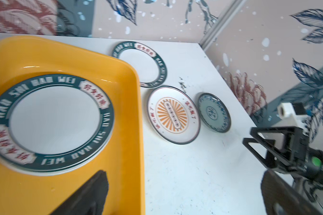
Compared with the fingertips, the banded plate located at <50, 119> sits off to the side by 23.8 centimetres left.
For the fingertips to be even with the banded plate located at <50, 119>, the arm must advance 17.6 centimetres.
